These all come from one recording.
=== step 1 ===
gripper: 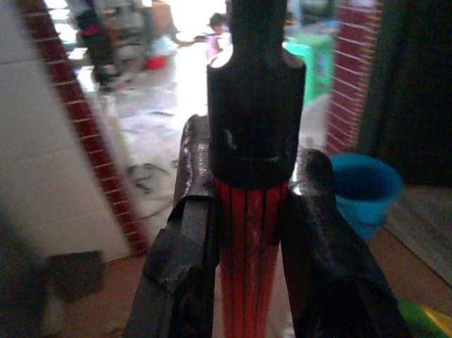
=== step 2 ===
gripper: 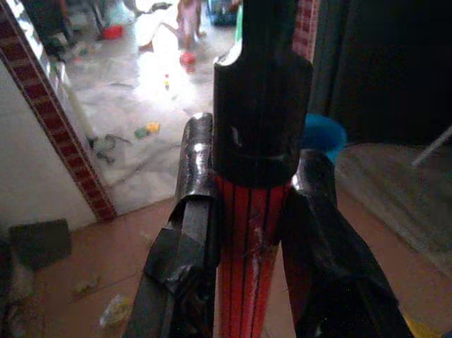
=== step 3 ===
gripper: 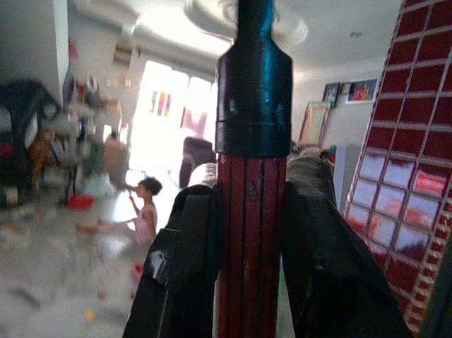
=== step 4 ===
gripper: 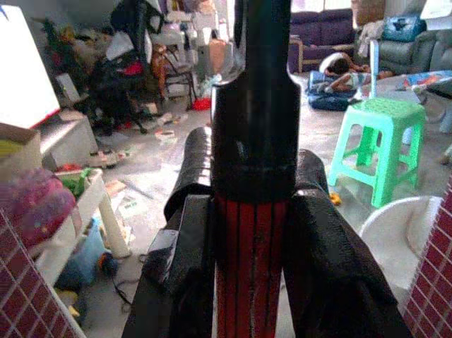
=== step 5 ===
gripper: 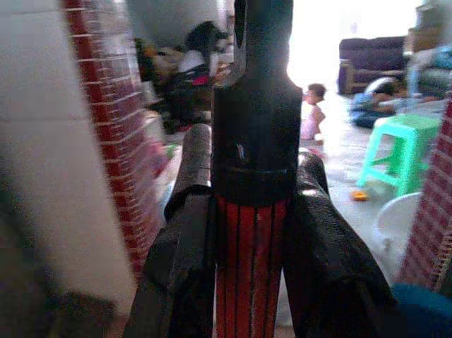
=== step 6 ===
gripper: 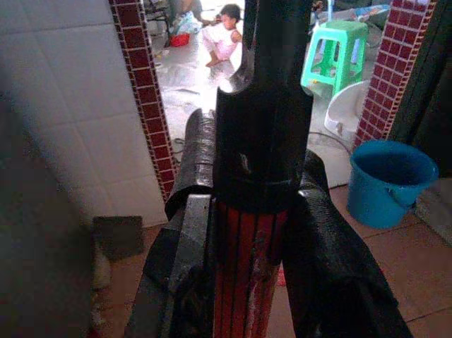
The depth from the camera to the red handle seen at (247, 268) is 8.1 centimeters.
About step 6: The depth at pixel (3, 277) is 49.7 centimeters.
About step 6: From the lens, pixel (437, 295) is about 85.1 centimeters away.
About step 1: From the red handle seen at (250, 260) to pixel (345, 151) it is 118.5 centimeters.
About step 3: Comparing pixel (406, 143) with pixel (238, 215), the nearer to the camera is pixel (238, 215).
